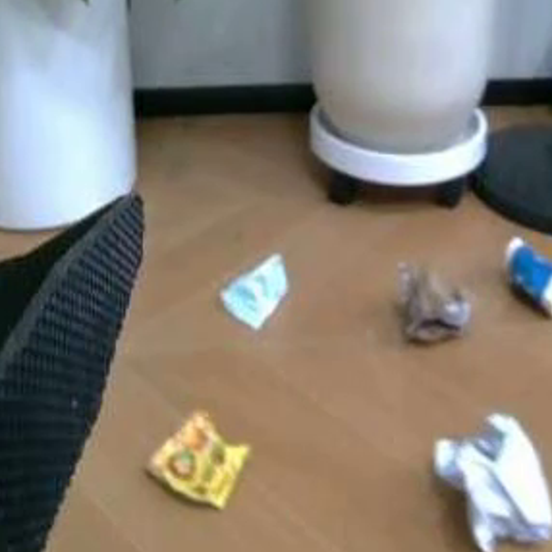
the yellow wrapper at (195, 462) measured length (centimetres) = 10
